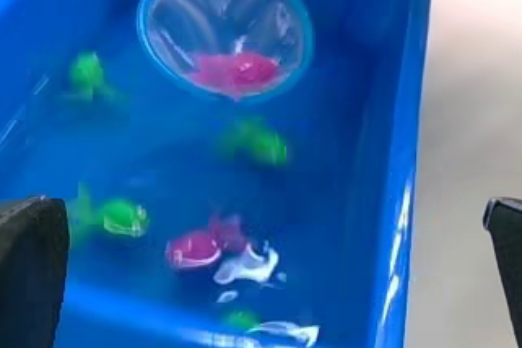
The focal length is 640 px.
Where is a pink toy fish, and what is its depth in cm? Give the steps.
Location: (199, 249)
Edges: (168, 259), (240, 229)
Size in pixels = √((240 - 168)² + (259 - 229)²) = 78 px
Real size ≈ 3.2 cm
Depth = focal length × real size / size in pixels = 640 × 3.2 / 78 = 26.3 cm
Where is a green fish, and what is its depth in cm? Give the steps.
Location: (251, 137)
Edges: (231, 130), (288, 151)
Size in pixels = √((288 - 231)² + (151 - 130)²) = 61 px
Real size ≈ 2.8 cm
Depth = focal length × real size / size in pixels = 640 × 2.8 / 61 = 29.4 cm
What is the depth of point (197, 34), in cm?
26.7
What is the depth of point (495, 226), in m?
0.098
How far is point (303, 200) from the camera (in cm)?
27.1
